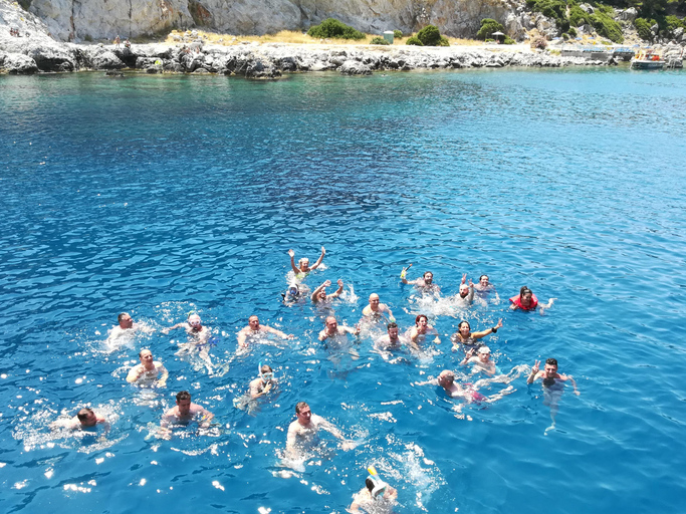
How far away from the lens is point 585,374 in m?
12.9

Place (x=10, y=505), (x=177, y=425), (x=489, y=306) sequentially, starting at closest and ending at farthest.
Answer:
(x=10, y=505) < (x=177, y=425) < (x=489, y=306)

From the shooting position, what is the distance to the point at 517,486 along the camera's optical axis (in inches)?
389

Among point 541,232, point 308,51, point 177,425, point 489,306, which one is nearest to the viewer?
point 177,425

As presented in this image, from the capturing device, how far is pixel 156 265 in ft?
58.8

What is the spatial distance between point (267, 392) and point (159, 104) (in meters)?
38.7

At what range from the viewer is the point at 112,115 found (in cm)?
3906

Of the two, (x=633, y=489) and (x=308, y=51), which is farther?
(x=308, y=51)

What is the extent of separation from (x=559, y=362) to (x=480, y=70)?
240 ft

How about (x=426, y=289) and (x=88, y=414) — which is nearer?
(x=88, y=414)

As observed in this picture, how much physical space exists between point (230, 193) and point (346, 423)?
1608 centimetres

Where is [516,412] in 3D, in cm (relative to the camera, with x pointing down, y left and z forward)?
(352, -393, 1174)

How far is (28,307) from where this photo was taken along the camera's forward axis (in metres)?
15.3

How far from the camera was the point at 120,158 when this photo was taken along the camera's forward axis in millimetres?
29450

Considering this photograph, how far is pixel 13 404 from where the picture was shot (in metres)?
11.6

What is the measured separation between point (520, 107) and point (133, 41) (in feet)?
177

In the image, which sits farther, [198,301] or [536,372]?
[198,301]

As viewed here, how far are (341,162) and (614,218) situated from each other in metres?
14.5

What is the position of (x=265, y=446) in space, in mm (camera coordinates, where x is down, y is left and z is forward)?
(3919, 1603, 10681)

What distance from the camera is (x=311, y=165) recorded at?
95.8 feet

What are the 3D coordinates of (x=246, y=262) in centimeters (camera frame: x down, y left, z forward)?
(20, 343, 1831)

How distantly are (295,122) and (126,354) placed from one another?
28.8 m

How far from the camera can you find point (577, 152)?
105ft
